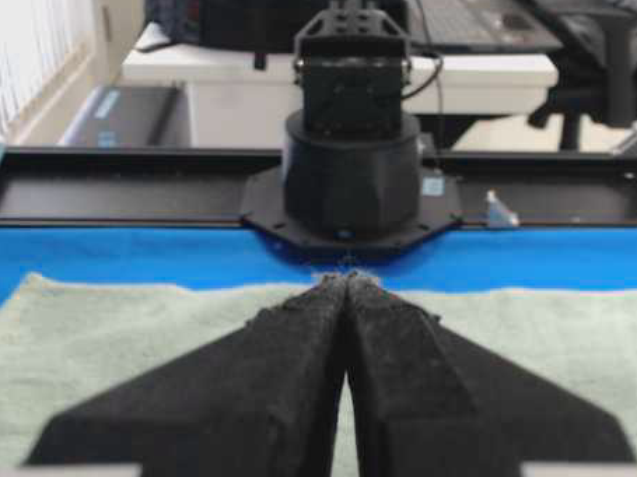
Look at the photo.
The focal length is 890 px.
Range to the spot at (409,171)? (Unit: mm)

815 millimeters

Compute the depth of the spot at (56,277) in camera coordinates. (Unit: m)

0.76 meters

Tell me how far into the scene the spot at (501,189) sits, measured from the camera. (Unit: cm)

94 centimeters

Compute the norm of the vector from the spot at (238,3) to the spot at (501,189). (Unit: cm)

92 centimeters

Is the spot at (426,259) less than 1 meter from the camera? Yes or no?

yes

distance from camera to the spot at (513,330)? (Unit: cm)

65 centimeters

